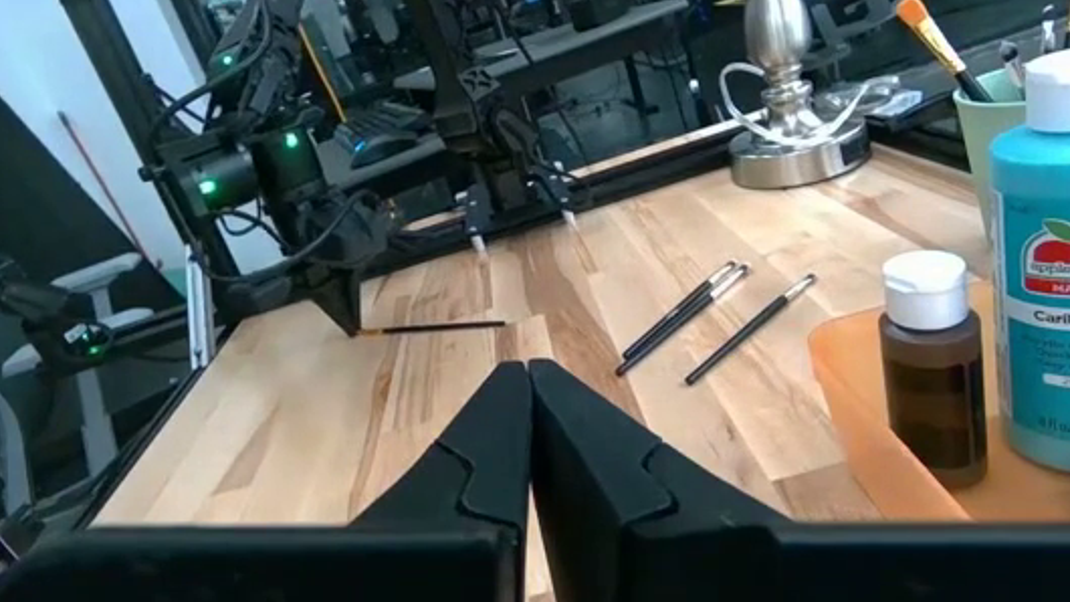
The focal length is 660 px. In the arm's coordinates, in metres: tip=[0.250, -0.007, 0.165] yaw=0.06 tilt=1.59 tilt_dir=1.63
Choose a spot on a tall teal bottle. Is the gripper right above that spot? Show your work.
Tall teal bottle: pixel (1046, 156)
Where the gripper would land: below the image
Offset right in the image ≈ 0.177 m
Offset up in the image ≈ 0.124 m
Image right, in the arm's axes = (cos(yaw), sin(yaw)) = (cos(0.06), sin(0.06)) = (0.998, 0.060)
Image up, in the arm's axes = (-sin(yaw), cos(yaw)) = (-0.060, 0.998)
Move = offset right × image right + offset up × image up = 0.177 × (0.998, 0.060) + 0.124 × (-0.060, 0.998) = (0.169, 0.134) m
New position = tip + move = (0.250, -0.007) + (0.169, 0.134) = (0.419, 0.127) m
Distance to move = √(0.169² + 0.134²) = 0.216 m
Lined up (within 0.02 m)? 0.216 ≥ 0.02, so no
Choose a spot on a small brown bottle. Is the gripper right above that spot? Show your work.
Small brown bottle: pixel (929, 324)
Where the gripper would land: below the image
Offset right in the image ≈ 0.137 m
Offset up in the image ≈ 0.130 m
Image right, in the arm's axes = (cos(yaw), sin(yaw)) = (cos(0.06), sin(0.06)) = (0.998, 0.060)
Image up, in the arm's axes = (-sin(yaw), cos(yaw)) = (-0.060, 0.998)
Move = offset right × image right + offset up × image up = 0.137 × (0.998, 0.060) + 0.130 × (-0.060, 0.998) = (0.129, 0.138) m
New position = tip + move = (0.250, -0.007) + (0.129, 0.138) = (0.379, 0.131) m
Distance to move = √(0.129² + 0.138²) = 0.189 m
Lined up (within 0.02 m)? 0.189 ≥ 0.02, so no
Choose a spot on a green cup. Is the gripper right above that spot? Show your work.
Green cup: pixel (988, 120)
Where the gripper would land: below the image
Offset right in the image ≈ 0.263 m
Offset up in the image ≈ 0.274 m
Image right, in the arm's axes = (cos(yaw), sin(yaw)) = (cos(0.06), sin(0.06)) = (0.998, 0.060)
Image up, in the arm's axes = (-sin(yaw), cos(yaw)) = (-0.060, 0.998)
Move = offset right × image right + offset up × image up = 0.263 × (0.998, 0.060) + 0.274 × (-0.060, 0.998) = (0.246, 0.289) m
New position = tip + move = (0.250, -0.007) + (0.246, 0.289) = (0.496, 0.282) m
Distance to move = √(0.246² + 0.289²) = 0.380 m
Lined up (within 0.02 m)? 0.380 ≥ 0.02, so no
